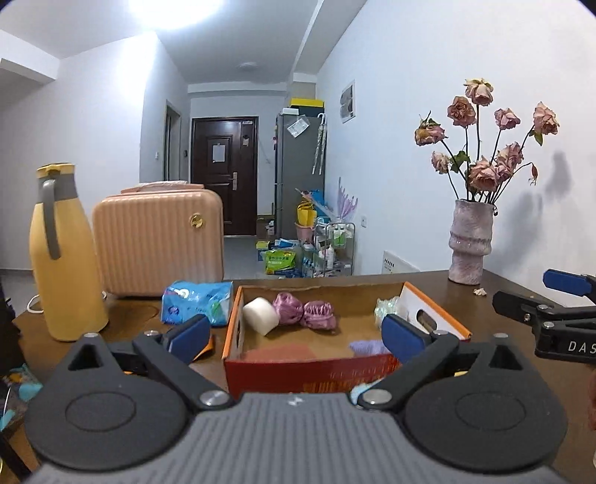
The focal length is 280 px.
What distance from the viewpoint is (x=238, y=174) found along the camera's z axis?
461.8cm

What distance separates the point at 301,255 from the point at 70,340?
256.4cm

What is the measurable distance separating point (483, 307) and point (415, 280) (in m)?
0.23

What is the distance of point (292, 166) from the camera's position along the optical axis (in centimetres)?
305.3

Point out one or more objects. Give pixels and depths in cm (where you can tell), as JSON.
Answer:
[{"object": "satin scrunchie", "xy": [304, 315], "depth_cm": 48.3}, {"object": "white roll", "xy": [260, 317], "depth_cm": 43.2}, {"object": "counter", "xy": [502, 286]}, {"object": "cardboard box", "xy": [260, 363], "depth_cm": 28.2}]

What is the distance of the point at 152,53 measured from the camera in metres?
2.13

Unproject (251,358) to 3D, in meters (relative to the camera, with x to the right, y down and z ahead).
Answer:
(-0.060, 0.145, 0.345)

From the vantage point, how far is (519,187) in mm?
665

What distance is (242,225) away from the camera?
4.82 metres

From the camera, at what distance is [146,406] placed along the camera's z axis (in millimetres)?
49

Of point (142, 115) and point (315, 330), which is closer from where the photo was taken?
point (315, 330)

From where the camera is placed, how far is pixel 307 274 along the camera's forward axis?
8.874 feet

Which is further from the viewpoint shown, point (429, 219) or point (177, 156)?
point (177, 156)

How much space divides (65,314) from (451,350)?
0.53 metres

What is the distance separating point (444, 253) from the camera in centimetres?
111.9

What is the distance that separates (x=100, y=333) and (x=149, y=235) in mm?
228

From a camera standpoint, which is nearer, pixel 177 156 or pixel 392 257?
pixel 392 257

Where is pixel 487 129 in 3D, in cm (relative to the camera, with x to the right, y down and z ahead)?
(69.1, -43.5, 77.1)
